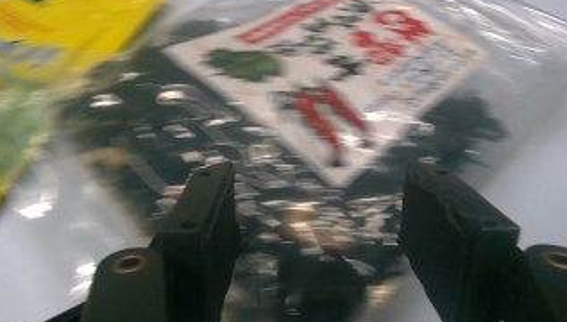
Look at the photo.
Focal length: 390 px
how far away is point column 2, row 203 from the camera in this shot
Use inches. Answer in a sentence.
In this image, the depth of point column 2, row 203 is roughly 6.3 inches.
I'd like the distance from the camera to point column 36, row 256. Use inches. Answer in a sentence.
From where the picture was taken, point column 36, row 256 is about 5.9 inches away.
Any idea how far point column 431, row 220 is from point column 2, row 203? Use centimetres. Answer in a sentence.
Point column 431, row 220 and point column 2, row 203 sit about 16.8 centimetres from each other.
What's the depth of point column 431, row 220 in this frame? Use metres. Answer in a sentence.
Point column 431, row 220 lies at roughly 0.084 metres from the camera.
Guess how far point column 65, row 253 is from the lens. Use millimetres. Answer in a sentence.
Along the camera's viewing axis, point column 65, row 253 is 150 millimetres out.
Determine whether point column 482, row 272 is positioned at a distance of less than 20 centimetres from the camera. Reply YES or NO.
YES.
